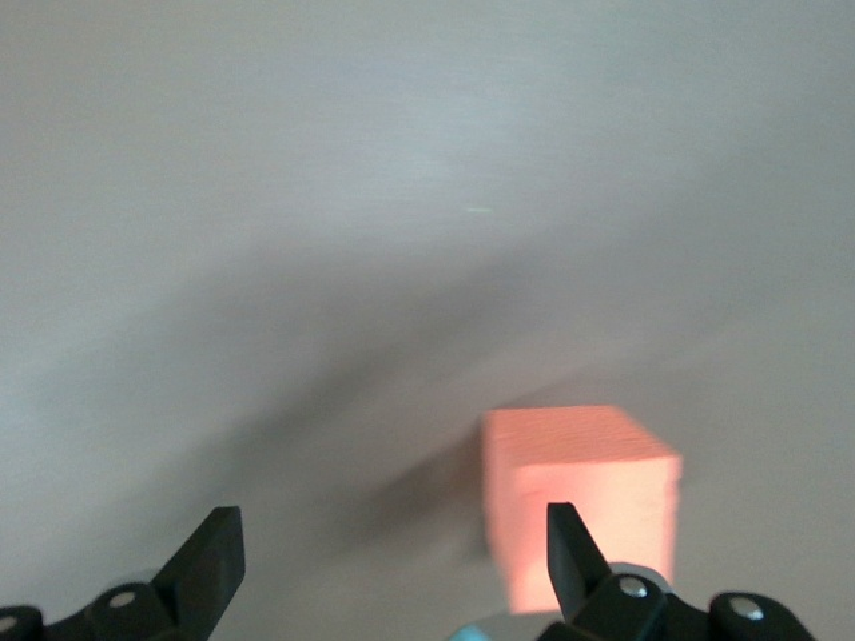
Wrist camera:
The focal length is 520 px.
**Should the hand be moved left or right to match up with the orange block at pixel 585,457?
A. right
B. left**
A.

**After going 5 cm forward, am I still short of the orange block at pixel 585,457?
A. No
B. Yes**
A.

